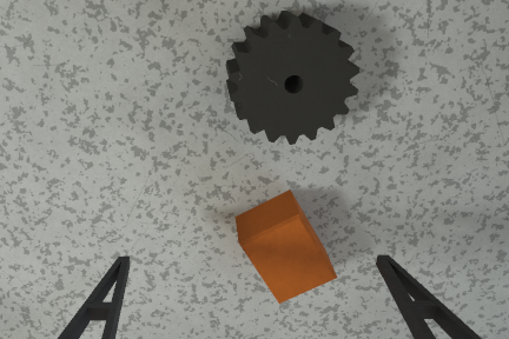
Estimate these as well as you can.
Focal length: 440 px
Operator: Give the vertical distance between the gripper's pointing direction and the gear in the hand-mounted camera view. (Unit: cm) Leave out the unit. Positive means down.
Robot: -6.6
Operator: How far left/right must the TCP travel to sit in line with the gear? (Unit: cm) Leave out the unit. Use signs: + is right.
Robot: 0.8
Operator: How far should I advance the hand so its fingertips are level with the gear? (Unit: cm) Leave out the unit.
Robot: 1.4
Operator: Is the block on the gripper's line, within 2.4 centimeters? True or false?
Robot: True.
